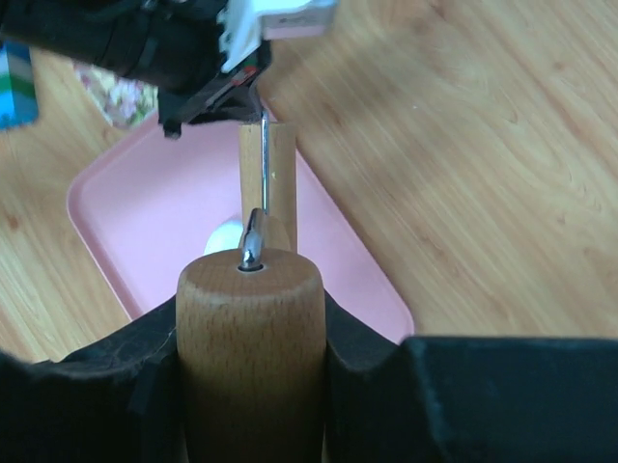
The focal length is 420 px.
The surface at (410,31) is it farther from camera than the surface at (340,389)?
Yes.
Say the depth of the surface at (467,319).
0.36 m.
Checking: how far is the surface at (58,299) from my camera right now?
0.41 m.
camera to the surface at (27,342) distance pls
0.41 m.
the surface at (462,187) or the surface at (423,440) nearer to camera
The surface at (423,440).
